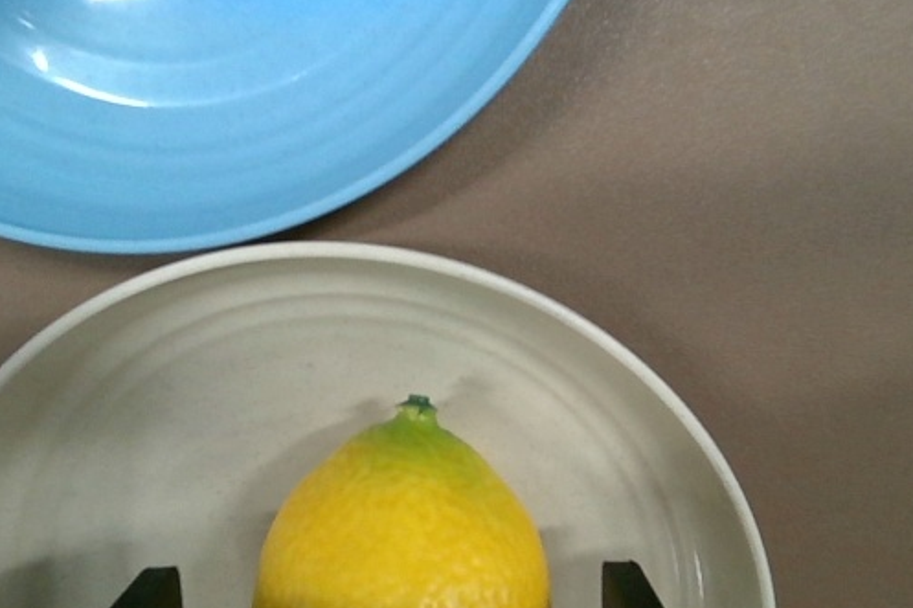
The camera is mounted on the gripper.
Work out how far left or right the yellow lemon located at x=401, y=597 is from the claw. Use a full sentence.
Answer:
The left/right gap between the gripper fingers and the yellow lemon located at x=401, y=597 measures 0.004 metres to the right.
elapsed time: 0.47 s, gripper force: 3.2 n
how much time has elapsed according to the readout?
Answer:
the elapsed time is 0.47 s.
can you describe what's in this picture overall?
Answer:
a yellow lemon with a greenish tip sits on an off-white plate, with part of a shiny blue plate above it. both plates are on a plain brownish surface. two dark gripper tips poke in at the bottom edge, one on each side of the lemon.
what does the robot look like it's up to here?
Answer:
it looks like the gripper is lined up around the lemon, either to pick it up or to set it down on the plate.
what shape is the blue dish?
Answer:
round, with a curved rim
